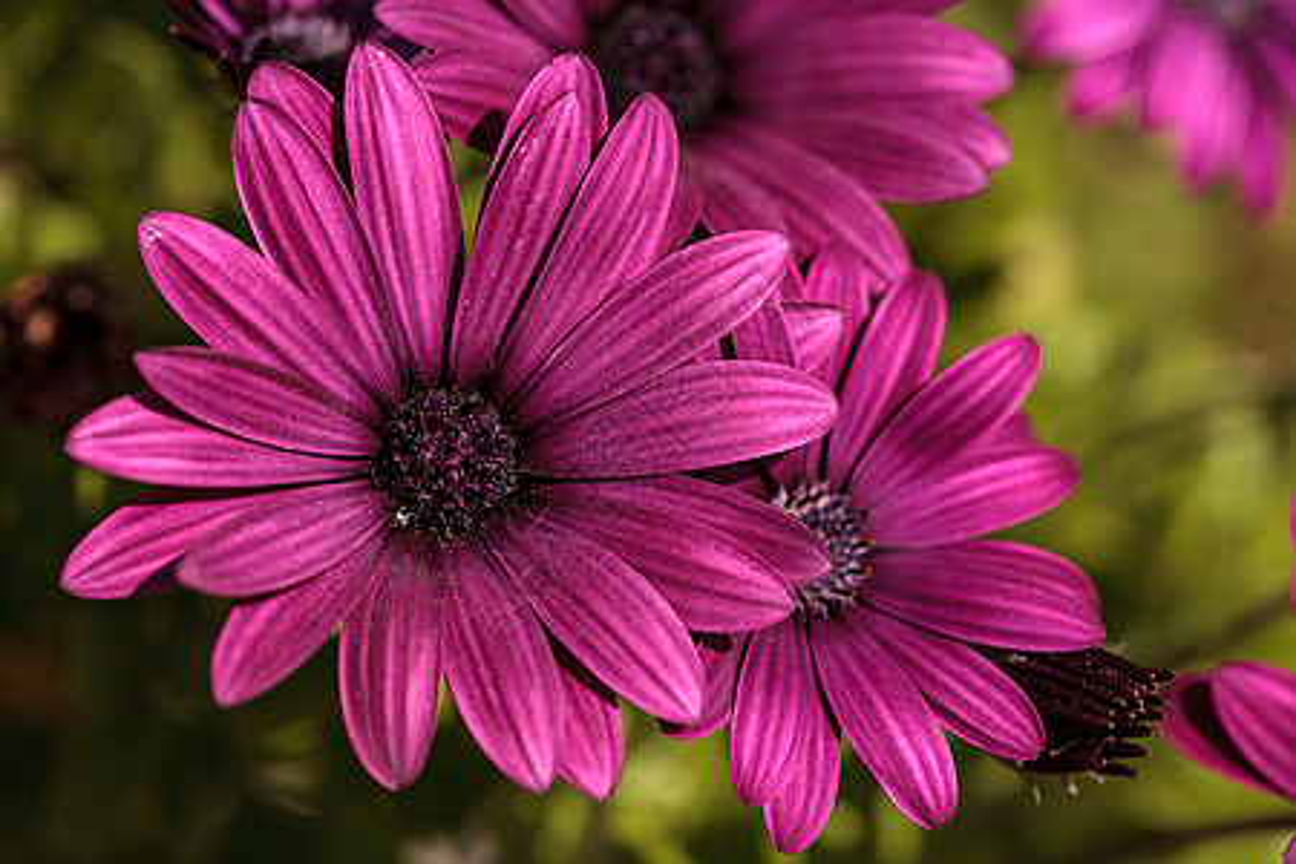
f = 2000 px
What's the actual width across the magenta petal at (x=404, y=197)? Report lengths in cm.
0.8 centimetres
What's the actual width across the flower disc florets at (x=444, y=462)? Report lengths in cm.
1.2 centimetres
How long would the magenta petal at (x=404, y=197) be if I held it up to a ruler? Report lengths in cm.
2.6 centimetres, roughly.
